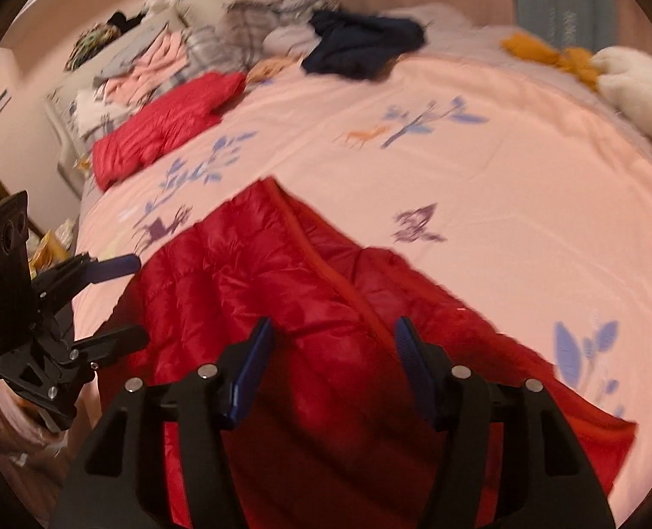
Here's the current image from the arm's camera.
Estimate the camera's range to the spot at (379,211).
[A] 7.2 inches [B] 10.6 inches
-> [B] 10.6 inches
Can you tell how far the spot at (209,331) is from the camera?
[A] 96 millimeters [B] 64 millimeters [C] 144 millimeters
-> [C] 144 millimeters
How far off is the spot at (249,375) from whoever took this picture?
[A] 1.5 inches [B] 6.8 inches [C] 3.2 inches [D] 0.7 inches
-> [C] 3.2 inches
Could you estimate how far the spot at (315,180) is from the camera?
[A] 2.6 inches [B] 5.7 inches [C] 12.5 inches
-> [C] 12.5 inches
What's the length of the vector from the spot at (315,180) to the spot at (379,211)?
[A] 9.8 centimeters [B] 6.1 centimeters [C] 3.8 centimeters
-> [A] 9.8 centimeters
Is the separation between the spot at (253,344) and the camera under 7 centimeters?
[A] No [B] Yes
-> [A] No
